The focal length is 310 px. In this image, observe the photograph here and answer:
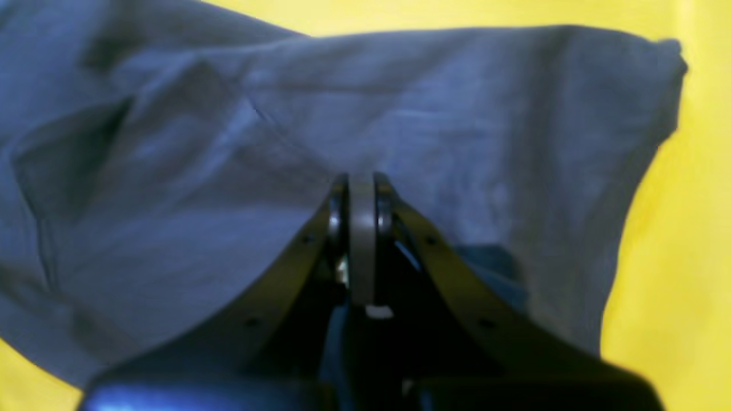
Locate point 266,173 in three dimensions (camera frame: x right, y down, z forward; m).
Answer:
(-0.041, -0.013, 0.127)

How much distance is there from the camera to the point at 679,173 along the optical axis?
12.7 centimetres

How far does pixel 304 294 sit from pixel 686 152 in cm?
16.4

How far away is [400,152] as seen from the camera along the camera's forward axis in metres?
0.12

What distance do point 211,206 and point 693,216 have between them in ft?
0.65

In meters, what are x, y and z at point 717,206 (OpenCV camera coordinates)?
(0.144, 0.000, 0.126)

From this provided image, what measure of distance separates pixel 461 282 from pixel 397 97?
0.269ft

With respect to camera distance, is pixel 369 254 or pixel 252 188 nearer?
pixel 369 254

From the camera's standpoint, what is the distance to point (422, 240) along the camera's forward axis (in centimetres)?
8.4

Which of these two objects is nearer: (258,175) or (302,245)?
(302,245)

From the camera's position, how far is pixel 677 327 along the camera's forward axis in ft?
0.40

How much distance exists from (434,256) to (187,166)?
0.11m

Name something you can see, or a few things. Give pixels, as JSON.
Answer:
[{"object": "T-shirt", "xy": [457, 115]}]

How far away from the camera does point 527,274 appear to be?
0.368ft

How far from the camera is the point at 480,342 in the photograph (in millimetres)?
53

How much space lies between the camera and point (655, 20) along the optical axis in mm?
133

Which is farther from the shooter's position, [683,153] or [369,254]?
[683,153]

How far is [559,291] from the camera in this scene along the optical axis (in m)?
0.11
